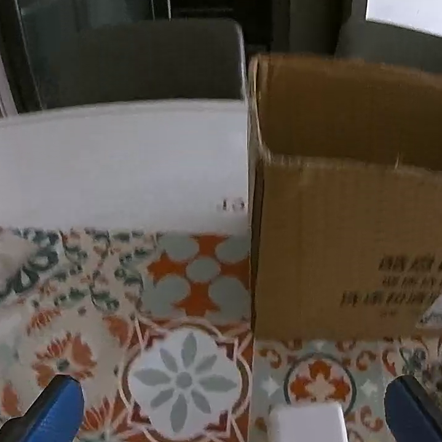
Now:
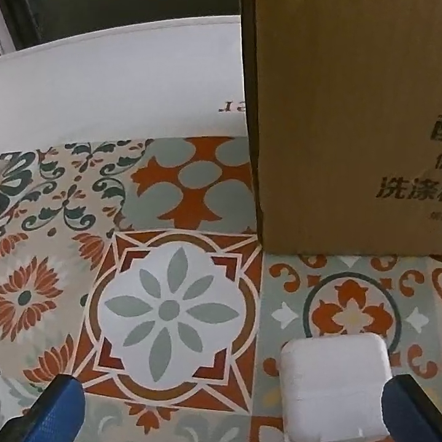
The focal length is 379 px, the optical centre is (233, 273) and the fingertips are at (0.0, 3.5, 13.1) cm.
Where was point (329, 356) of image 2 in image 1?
[303, 415]
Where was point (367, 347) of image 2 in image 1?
[329, 410]
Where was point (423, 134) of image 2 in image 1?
[373, 266]
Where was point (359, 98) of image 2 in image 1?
[328, 248]
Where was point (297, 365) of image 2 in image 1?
[279, 422]
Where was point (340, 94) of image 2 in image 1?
[315, 246]
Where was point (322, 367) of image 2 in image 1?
[297, 423]
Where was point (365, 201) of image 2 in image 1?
[331, 307]
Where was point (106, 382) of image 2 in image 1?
[137, 434]
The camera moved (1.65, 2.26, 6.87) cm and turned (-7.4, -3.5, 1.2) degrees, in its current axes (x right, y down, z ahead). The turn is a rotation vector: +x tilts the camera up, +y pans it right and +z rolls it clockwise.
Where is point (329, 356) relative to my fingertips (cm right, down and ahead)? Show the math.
Match in image 1: (303, 415)
Lens distortion: too large to triangulate
Depth ≈ 14.3 cm
Right of the camera ≈ 3.8 cm
Down from the camera ≈ 3.3 cm
From the fingertips = (right, down, depth) - fingertips = (3.8, 3.3, 14.3) - (0.0, 3.5, 13.1) = (3.8, -0.2, 1.2) cm
If I closed now, would that point be between the fingertips? maybe
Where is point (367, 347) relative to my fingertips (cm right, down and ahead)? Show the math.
Match in image 1: (329, 410)
Lens distortion: too large to triangulate
Depth ≈ 14.4 cm
Right of the camera ≈ 5.4 cm
Down from the camera ≈ 3.0 cm
From the fingertips = (right, down, depth) - fingertips = (5.4, 3.0, 14.4) - (0.0, 3.5, 13.1) = (5.4, -0.5, 1.3) cm
If I closed now, would that point be between the fingertips? no
